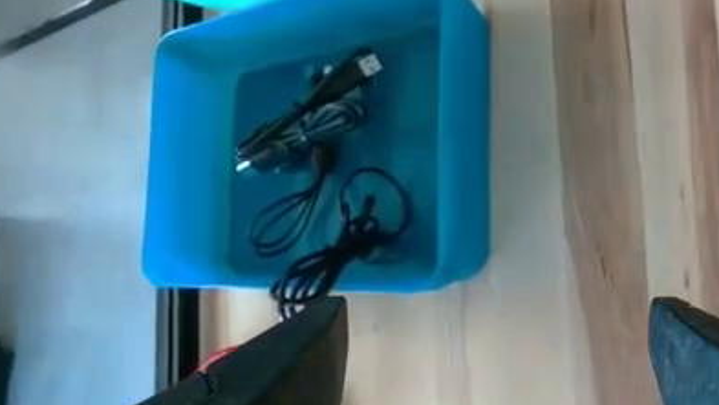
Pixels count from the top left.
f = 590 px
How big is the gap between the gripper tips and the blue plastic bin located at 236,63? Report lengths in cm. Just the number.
43.0

